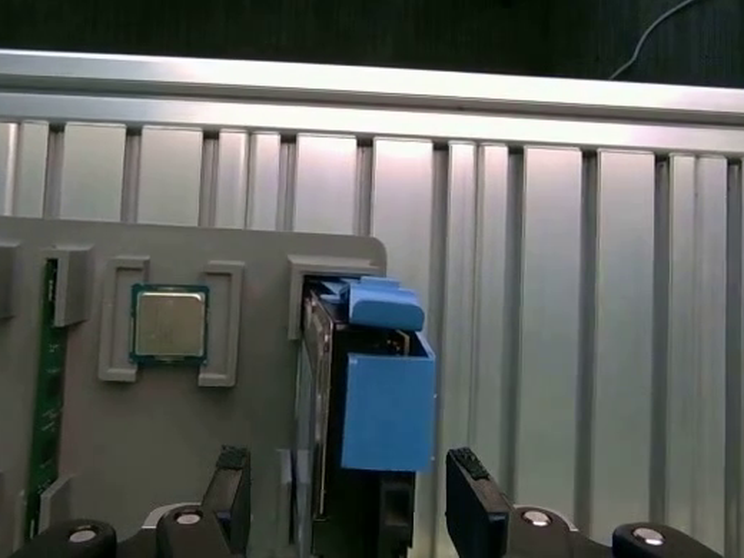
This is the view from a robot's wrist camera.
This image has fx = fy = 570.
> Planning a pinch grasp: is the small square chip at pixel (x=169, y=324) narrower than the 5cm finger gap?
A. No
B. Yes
B. Yes
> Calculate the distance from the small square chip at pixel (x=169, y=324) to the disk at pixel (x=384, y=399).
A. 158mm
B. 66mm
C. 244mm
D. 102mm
A. 158mm
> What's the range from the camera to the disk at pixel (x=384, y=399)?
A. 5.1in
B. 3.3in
A. 5.1in
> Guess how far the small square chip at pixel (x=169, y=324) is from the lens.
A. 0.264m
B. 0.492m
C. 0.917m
A. 0.264m
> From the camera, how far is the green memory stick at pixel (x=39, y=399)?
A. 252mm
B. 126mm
A. 252mm
